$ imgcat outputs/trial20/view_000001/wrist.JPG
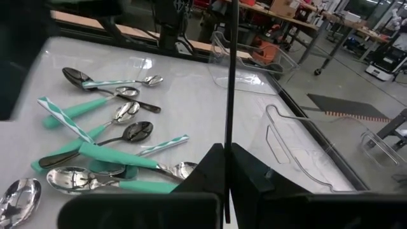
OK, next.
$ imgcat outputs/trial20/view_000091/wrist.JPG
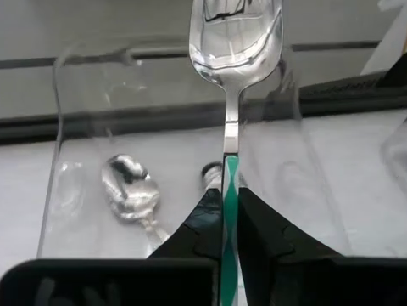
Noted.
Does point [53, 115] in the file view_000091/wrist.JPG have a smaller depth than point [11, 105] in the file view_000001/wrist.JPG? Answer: nope
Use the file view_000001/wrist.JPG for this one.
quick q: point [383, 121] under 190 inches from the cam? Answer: yep
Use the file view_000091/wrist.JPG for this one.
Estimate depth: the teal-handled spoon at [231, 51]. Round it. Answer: 4 inches
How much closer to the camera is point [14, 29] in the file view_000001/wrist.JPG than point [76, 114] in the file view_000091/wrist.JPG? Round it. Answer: 6 inches
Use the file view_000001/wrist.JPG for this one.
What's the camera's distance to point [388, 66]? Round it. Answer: 178 inches
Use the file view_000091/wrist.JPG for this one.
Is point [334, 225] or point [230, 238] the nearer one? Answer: point [230, 238]
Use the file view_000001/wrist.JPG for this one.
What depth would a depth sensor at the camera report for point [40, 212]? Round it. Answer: 9 inches
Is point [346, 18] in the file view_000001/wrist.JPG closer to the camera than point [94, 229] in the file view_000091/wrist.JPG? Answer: nope
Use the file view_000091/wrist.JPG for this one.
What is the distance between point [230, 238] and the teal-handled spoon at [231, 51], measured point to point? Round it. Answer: 3 inches
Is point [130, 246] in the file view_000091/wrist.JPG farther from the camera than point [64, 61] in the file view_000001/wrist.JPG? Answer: nope
